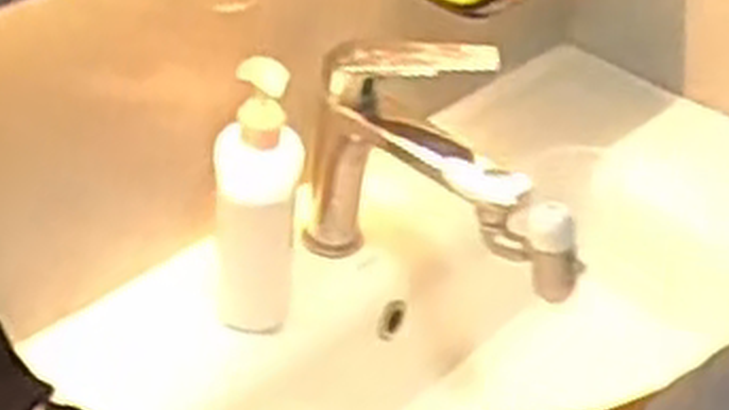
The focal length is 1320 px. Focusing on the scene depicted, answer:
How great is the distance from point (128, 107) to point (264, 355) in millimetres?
218

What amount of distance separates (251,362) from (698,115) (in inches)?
18.46

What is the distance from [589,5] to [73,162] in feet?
1.766

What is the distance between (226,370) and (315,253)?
0.111 meters

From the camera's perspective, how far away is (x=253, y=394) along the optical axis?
1011mm

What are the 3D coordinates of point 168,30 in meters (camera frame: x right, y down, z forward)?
(-0.138, -0.123, 0.920)

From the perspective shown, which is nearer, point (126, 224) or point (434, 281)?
point (126, 224)

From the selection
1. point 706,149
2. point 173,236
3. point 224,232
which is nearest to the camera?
point 224,232

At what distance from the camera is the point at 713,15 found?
1200 mm

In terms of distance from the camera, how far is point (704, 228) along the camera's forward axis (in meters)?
1.131

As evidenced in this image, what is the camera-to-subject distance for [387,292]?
103.2 centimetres

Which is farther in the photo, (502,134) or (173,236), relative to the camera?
(502,134)

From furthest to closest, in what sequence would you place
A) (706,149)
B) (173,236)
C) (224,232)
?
(706,149) → (173,236) → (224,232)

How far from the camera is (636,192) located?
1138mm

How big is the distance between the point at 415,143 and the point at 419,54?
0.202 ft

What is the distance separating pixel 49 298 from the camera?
3.024 feet

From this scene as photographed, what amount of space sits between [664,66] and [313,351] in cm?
47.4

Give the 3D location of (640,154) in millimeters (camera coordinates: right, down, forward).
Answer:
(236, -44, 1156)

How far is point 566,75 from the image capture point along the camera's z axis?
1.200 metres

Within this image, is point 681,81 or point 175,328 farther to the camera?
point 681,81

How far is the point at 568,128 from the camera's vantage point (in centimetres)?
121.4

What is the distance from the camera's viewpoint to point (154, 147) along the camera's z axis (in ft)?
3.096

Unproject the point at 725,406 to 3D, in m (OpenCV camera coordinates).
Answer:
(0.080, 0.045, 0.300)
